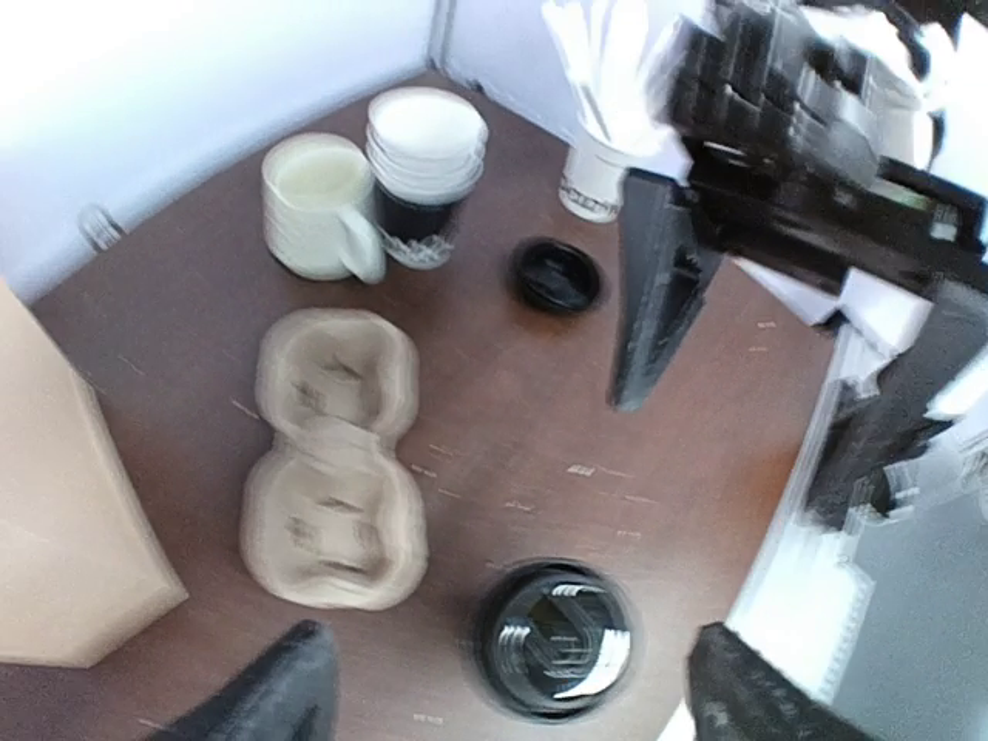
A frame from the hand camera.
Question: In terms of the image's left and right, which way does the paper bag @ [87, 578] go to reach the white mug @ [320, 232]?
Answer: right

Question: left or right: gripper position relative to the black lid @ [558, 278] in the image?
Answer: left

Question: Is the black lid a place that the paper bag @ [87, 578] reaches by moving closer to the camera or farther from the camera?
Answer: farther

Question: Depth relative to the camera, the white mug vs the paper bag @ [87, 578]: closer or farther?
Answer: farther

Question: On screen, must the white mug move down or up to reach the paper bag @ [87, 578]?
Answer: down

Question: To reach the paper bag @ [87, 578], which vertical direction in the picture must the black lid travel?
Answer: down

